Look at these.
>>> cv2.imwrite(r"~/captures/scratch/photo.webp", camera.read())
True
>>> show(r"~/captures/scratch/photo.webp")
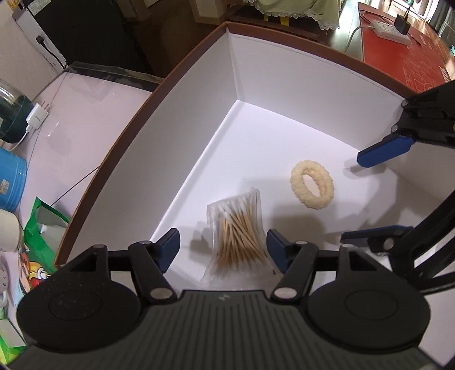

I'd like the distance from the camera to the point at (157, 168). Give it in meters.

~0.173 metres

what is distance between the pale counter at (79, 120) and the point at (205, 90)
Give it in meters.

~0.278 metres

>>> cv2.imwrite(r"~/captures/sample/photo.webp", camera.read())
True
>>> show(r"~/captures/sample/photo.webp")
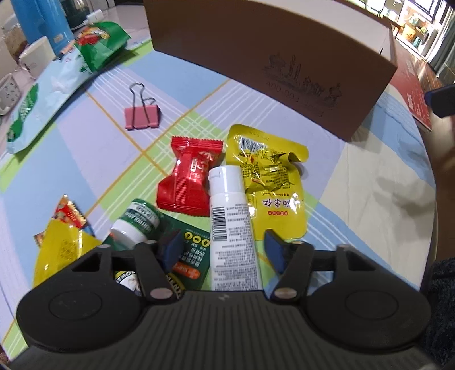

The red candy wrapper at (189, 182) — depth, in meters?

~0.174 metres

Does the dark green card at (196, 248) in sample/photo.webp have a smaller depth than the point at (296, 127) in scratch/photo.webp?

yes

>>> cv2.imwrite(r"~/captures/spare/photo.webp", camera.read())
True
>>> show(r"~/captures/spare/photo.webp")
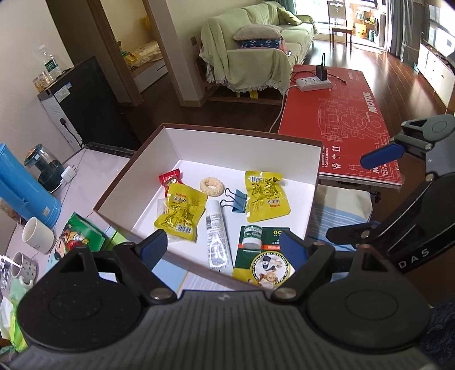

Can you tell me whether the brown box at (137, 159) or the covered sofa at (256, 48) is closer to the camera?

the brown box

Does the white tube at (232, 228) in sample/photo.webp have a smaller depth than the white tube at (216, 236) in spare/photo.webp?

yes

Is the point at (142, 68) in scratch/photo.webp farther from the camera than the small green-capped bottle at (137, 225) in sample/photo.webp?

yes

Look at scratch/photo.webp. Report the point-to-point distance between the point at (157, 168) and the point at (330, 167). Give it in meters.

~0.180 metres

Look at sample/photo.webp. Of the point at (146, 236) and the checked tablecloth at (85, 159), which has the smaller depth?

the point at (146, 236)

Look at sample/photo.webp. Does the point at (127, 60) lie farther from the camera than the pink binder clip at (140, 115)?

yes

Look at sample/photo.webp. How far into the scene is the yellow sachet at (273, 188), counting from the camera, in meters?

~0.184 metres

